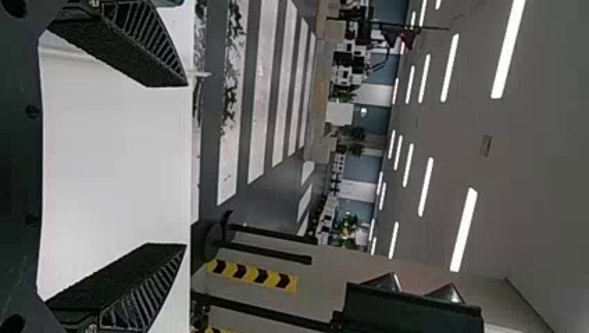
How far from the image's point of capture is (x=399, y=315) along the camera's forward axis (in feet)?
5.32

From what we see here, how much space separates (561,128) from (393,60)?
386.96 inches

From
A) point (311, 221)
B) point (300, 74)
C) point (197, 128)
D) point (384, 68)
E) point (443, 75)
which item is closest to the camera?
point (197, 128)

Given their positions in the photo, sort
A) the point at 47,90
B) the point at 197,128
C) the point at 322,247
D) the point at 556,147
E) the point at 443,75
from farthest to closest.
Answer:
1. the point at 443,75
2. the point at 322,247
3. the point at 556,147
4. the point at 197,128
5. the point at 47,90

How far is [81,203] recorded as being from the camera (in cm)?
40.9

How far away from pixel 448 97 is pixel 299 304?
16.363 ft

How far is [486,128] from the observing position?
3791 millimetres

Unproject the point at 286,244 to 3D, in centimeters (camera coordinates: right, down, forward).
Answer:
(-8.6, 88.0, 331.4)

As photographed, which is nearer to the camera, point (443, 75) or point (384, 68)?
point (443, 75)

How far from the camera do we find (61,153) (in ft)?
1.22

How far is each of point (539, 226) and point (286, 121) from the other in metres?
3.31

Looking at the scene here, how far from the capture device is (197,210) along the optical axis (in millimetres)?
2323

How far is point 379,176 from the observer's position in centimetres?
1166.0

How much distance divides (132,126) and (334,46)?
8.04 meters

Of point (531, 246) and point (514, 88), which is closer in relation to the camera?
point (531, 246)

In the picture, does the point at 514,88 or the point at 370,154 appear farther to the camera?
the point at 370,154

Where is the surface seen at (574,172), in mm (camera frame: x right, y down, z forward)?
(2089, 57, 2230)

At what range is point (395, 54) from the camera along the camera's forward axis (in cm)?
1131.6

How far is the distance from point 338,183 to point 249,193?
8.89m

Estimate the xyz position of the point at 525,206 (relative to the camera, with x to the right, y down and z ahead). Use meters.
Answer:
(2.123, 0.378, 2.742)

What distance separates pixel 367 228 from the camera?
11.75 metres

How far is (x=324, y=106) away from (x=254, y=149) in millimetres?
4678

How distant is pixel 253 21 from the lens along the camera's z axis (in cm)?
280.9
